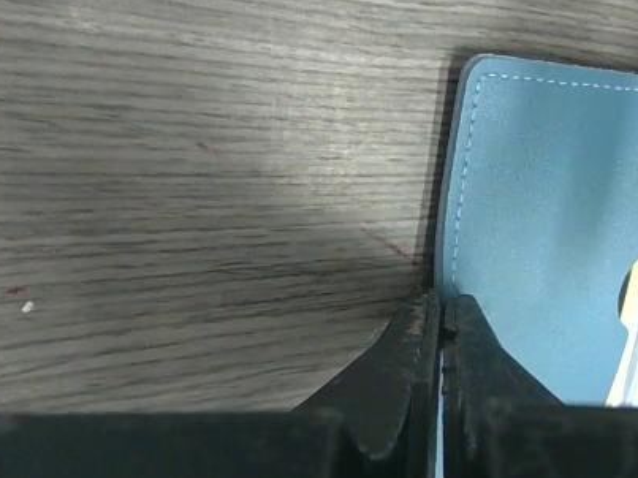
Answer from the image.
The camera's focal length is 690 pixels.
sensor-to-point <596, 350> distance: 17 cm
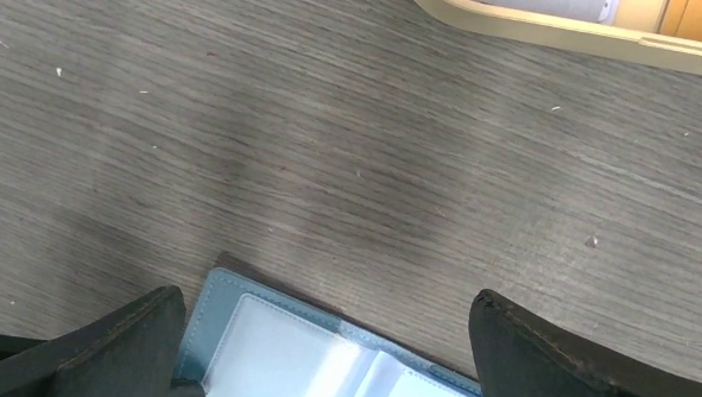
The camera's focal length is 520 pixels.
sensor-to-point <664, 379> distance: 8 cm
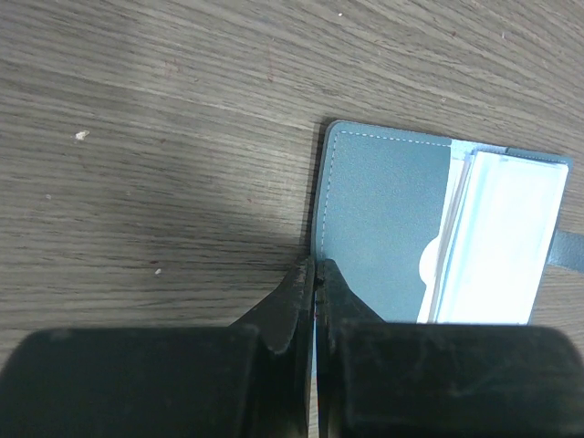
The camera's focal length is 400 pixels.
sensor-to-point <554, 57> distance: 18 cm
